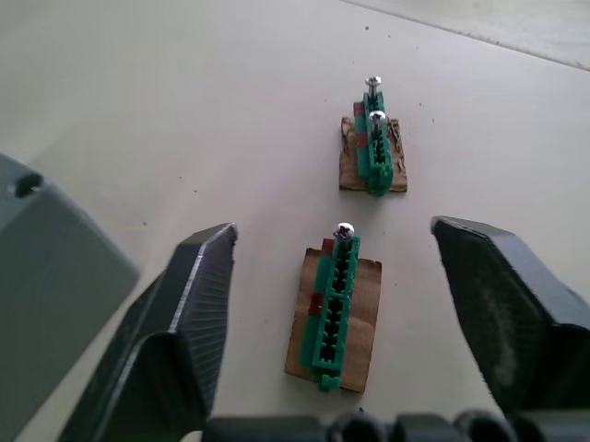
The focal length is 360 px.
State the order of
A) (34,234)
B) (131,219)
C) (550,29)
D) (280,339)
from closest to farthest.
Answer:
1. (34,234)
2. (280,339)
3. (131,219)
4. (550,29)

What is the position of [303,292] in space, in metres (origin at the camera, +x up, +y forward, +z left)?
(-0.023, 0.119, -0.003)

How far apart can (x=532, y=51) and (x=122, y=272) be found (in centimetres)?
21.7

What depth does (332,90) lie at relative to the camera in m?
0.176

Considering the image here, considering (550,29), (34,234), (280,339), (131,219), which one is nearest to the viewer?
(34,234)

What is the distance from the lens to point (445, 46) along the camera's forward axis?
0.188 metres

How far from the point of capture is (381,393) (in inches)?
4.06

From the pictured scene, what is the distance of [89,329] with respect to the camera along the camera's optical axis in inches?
4.76

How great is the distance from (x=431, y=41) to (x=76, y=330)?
0.686 ft

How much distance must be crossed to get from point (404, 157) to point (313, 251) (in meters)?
0.057

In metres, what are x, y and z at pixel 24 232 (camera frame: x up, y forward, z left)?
(-0.003, 0.087, 0.066)

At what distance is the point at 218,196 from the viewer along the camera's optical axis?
0.148 meters

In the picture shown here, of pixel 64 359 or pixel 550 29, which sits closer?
pixel 64 359

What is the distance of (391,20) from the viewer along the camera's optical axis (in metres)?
0.203

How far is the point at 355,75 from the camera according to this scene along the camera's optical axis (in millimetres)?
181

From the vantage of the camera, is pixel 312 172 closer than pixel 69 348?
No

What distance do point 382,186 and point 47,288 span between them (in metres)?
0.113

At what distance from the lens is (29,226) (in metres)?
0.088

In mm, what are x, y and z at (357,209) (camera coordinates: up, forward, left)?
(5, 139, -24)

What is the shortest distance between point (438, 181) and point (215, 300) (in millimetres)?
101

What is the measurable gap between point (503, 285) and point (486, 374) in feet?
0.068

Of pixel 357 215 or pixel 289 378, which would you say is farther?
pixel 357 215

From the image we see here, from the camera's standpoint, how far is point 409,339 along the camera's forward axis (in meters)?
0.109
